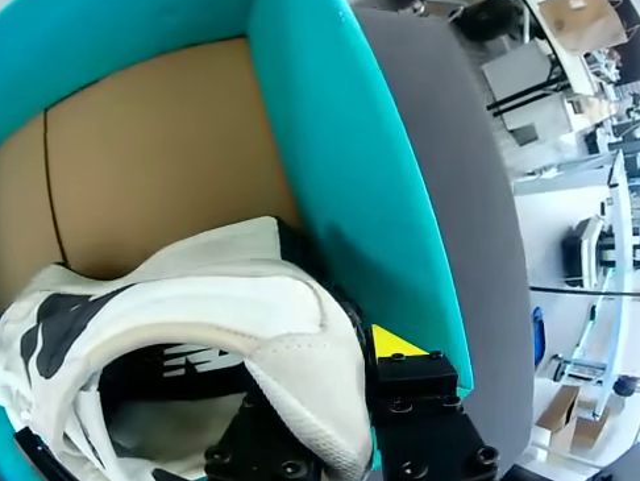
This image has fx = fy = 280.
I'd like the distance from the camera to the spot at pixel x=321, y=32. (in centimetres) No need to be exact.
Around 11 centimetres.

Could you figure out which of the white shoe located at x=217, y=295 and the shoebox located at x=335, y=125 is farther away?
The shoebox.

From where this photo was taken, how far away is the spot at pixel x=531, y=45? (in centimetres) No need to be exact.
Around 103 centimetres.

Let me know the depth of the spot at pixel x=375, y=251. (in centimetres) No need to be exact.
Around 14 centimetres.

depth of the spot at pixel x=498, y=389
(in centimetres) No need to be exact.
Around 33 centimetres.

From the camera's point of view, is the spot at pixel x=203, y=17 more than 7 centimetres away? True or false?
True.

